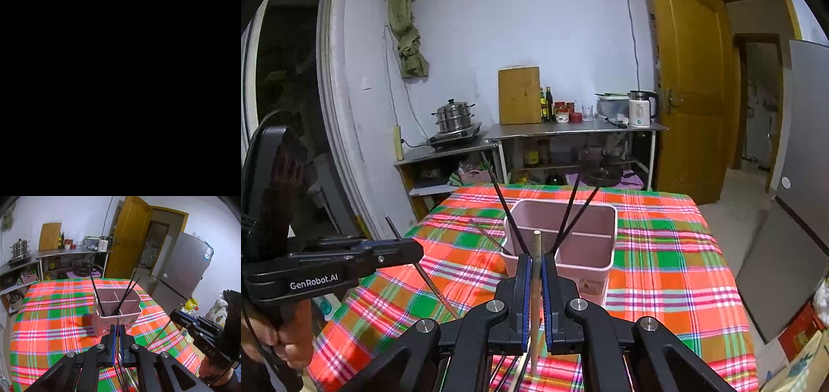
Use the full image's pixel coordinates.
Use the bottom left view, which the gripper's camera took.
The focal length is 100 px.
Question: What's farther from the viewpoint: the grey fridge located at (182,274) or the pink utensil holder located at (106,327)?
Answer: The grey fridge

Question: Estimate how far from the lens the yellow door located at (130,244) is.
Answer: Roughly 68.7 inches

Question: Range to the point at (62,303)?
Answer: Roughly 14.5 inches

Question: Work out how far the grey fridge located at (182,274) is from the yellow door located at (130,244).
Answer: Roughly 46.4 inches

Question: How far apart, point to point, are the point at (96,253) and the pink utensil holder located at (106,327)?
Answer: Roughly 66.9 inches

